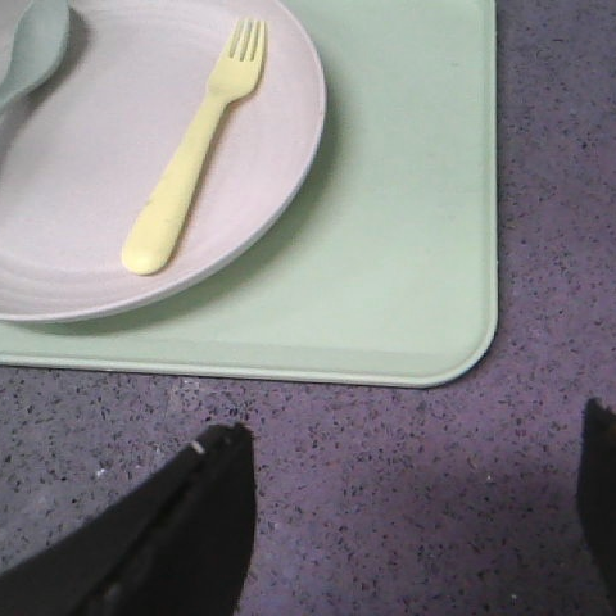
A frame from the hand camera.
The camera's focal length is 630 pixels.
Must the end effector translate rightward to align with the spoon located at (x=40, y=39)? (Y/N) N
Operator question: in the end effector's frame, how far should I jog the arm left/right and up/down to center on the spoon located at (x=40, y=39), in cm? It's 19.9 cm left and 7.9 cm up.
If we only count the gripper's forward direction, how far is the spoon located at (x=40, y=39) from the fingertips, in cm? Looks like 27.0 cm.
